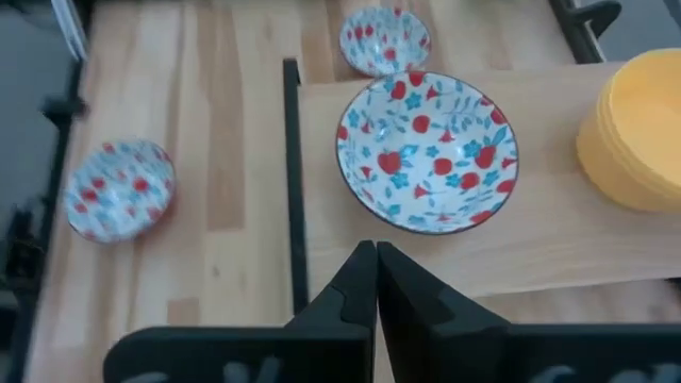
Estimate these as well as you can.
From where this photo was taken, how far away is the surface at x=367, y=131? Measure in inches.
10.3 inches
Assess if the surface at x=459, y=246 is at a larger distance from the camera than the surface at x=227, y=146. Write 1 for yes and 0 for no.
0
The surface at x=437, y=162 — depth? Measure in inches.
10.7 inches
